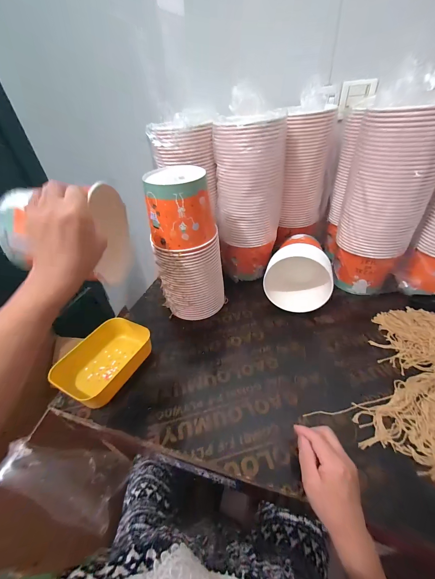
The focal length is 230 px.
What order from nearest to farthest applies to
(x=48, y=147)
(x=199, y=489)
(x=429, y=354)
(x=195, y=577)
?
(x=195, y=577) → (x=429, y=354) → (x=199, y=489) → (x=48, y=147)

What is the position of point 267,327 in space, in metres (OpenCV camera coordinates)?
(0.127, 0.097, 0.594)

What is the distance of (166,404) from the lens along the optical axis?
463mm

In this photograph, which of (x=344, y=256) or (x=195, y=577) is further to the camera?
(x=344, y=256)

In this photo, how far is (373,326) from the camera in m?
0.572

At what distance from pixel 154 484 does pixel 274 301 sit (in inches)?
21.64

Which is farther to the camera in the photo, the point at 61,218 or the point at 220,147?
the point at 220,147

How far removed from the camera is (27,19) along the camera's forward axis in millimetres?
867

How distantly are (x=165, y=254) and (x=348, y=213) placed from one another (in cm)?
45.9

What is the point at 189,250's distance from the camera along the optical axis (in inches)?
20.04

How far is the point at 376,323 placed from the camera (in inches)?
22.67

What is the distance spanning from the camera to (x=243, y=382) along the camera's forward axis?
0.490 metres

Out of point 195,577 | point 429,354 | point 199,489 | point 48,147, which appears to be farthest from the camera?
point 48,147

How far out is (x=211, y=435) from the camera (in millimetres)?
414

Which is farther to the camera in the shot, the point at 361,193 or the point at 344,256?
the point at 344,256

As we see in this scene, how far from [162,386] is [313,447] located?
11.94 inches

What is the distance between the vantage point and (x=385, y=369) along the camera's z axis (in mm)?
478

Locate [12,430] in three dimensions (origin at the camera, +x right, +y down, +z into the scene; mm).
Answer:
(-477, 329, 538)

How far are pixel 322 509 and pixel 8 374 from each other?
41.8cm

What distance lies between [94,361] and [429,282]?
0.862 metres

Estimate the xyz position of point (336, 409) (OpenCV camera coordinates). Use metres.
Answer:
(0.221, 0.223, 0.428)

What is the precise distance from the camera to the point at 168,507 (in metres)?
0.539

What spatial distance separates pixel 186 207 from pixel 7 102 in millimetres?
1097
